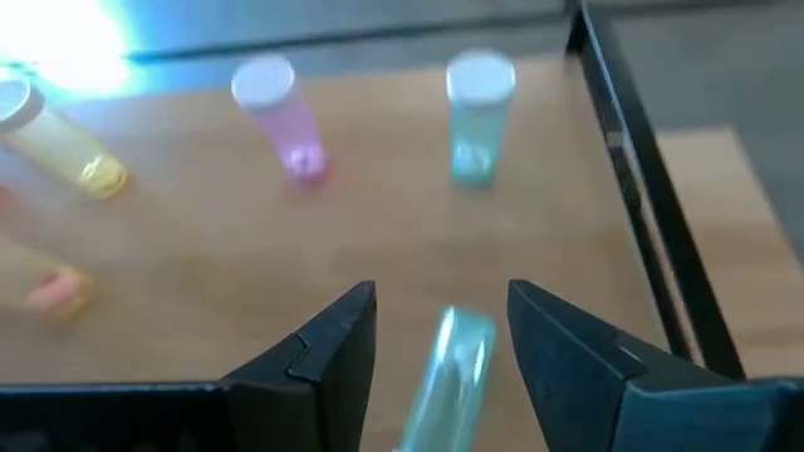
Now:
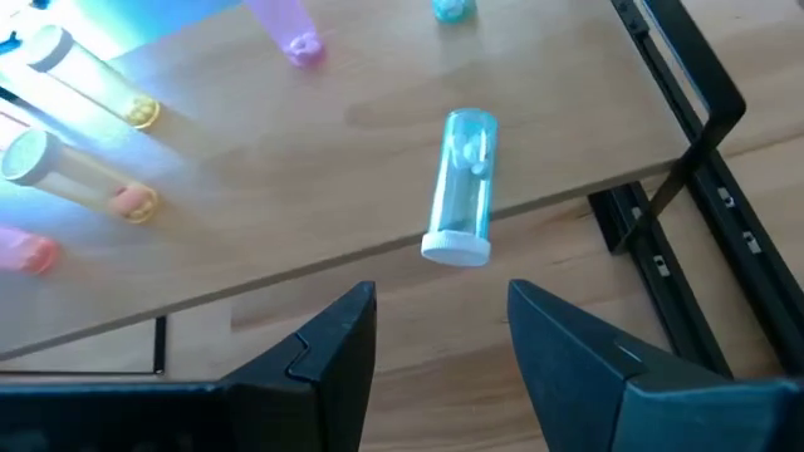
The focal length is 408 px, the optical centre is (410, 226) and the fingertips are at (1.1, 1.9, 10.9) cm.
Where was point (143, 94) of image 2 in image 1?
[112, 159]
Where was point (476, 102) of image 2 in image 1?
[478, 284]
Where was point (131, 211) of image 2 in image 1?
[53, 305]
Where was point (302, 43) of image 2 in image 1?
[304, 160]
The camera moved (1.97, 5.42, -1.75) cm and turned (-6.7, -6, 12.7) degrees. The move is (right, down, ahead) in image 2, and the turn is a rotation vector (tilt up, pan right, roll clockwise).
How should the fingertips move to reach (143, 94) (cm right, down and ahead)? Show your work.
Same point in image 1: (112, 159)
Lens distortion: small
Without the rotation = (112, 159) rotated by (6.7, 6, -12.7) degrees = (157, 175)
Parallax in y = 175 - 94 = 81 px
Pixels from centre = 175 - 226 = -51 px
Depth = (focal length × move down - pixels from centre × move ahead) / parallax = (408 × 5.42 - (-51) × (-1.75)) / 81 = (2211.36 - 89.25) / 81 = 2122.11 / 81 = 26.2 cm
Right of the camera ≈ -17.4 cm
Down from the camera ≈ -8.6 cm
From the fingertips = (right, down, depth) - fingertips = (-17.4, -8.6, 26.2) - (1.1, 1.9, 10.9) = (-18.5, -10.5, 15.3) cm
Would the fingertips close on that exact spot? no
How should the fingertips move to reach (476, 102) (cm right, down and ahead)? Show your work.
Same point in image 1: (478, 284)
Lens distortion: small
Without the rotation = (478, 284) rotated by (6.7, 6, -12.7) degrees = (528, 216)
Parallax in y = 216 - 102 = 114 px
Pixels from centre = 216 - 226 = -10 px
Depth = (focal length × move down - pixels from centre × move ahead) / parallax = (408 × 5.42 - (-10) × (-1.75)) / 114 = (2211.36 - 17.5) / 114 = 2193.86 / 114 = 19.2 cm
Right of the camera = (x - centre x) × depth / focal length = (476 - 410) × 19.2 / 408 = 3.1 cm
Down from the camera = (y - centre y) × depth / focal length = (102 - 226) × 19.2 / 408 = -5.8 cm
From the fingertips = (right, down, depth) - fingertips = (3.1, -5.8, 19.2) - (1.1, 1.9, 10.9) = (2.0, -7.7, 8.3) cm
Would the fingertips close on that exact spot? no
